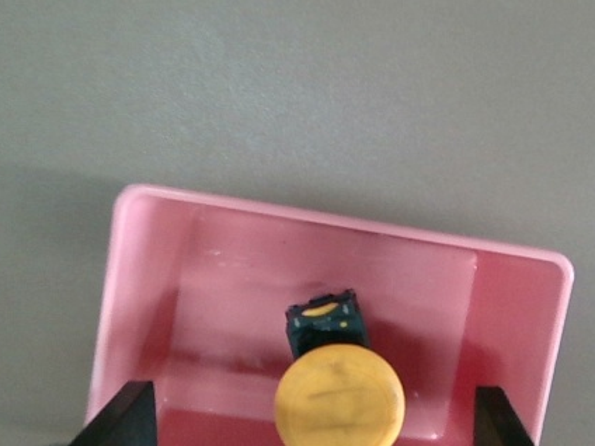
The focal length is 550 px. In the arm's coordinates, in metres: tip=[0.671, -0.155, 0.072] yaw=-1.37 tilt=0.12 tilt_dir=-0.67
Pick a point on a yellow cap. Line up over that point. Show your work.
Yellow cap: pixel (341, 396)
Where the gripper would land: (319, 398)
Gap right in the image ≈ 0.007 m
Gap up in the image ≈ 0.003 m
Image right, in the arm's axes = (cos(yaw), sin(yaw)) = (cos(-1.37), sin(-1.37)) = (0.199, -0.980)
Image up, in the arm's axes = (-sin(yaw), cos(yaw)) = (0.980, 0.199)
Move = gap right × image right + gap up × image up = 0.007 × (0.199, -0.980) + 0.003 × (0.980, 0.199) = (0.004, -0.006) m
New position = tip + move = (0.671, -0.155) + (0.004, -0.006) = (0.675, -0.161) m
Distance to move = √(0.004² + (-0.006)²) = 0.007 m
Lined up already (within 0.02 m)? 0.007 < 0.02, so yes
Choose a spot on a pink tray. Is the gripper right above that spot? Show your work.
Pink tray: pixel (462, 312)
Where the gripper would land: (319, 398)
Gap right in the image ≈ 0.067 m
Gap up in the image ≈ 0.006 m
Image right, in the arm's axes = (cos(yaw), sin(yaw)) = (cos(-1.37), sin(-1.37)) = (0.199, -0.980)
Image up, in the arm's axes = (-sin(yaw), cos(yaw)) = (0.980, 0.199)
Move = gap right × image right + gap up × image up = 0.067 × (0.199, -0.980) + 0.006 × (0.980, 0.199) = (0.019, -0.064) m
New position = tip + move = (0.671, -0.155) + (0.019, -0.064) = (0.690, -0.219) m
Distance to move = √(0.019² + (-0.064)²) = 0.067 m
Lined up (within 0.02 m)? 0.067 ≥ 0.02, so no
